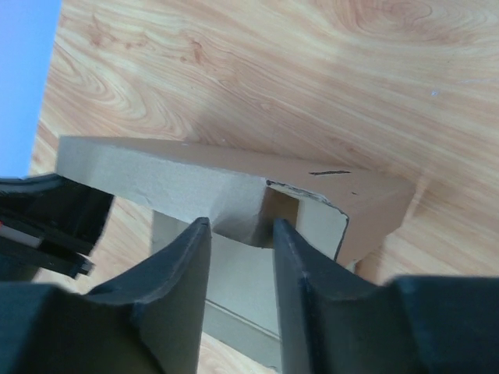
Input: Sideways move to line up with the cardboard box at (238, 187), please. Give it in cm.
Output: 0.5 cm right.
Input: Is the cardboard box beyond where the jaws end up after a 3 cm advance along their pointing direction?
Output: No.
